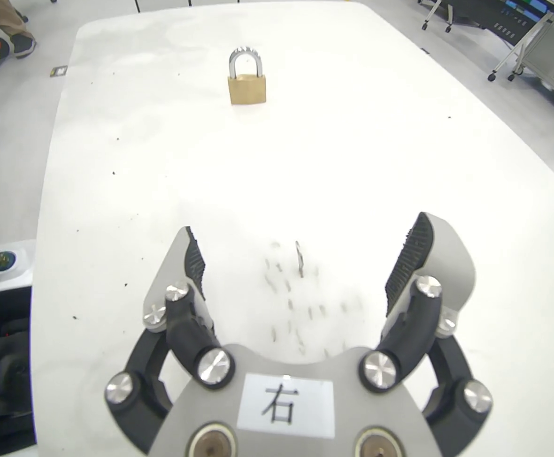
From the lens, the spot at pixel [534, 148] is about 1.362 m away.
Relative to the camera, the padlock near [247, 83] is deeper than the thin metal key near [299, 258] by 0.063 m.
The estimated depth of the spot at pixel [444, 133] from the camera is 0.269 m.
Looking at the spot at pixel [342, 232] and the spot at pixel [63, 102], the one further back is the spot at pixel [63, 102].
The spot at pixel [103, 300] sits 0.177 m from the camera.
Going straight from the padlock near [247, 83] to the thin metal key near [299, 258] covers 0.211 m.
